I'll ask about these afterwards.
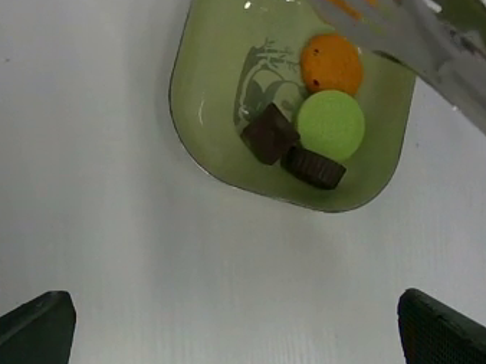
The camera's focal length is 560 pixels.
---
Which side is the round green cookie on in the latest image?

Right

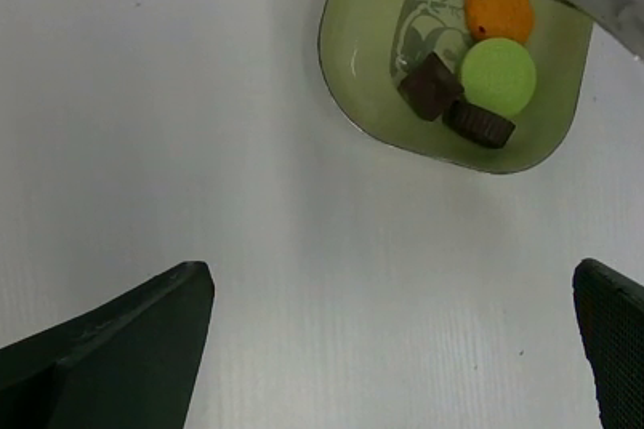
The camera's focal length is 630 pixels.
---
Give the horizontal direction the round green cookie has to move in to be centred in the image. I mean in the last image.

Left

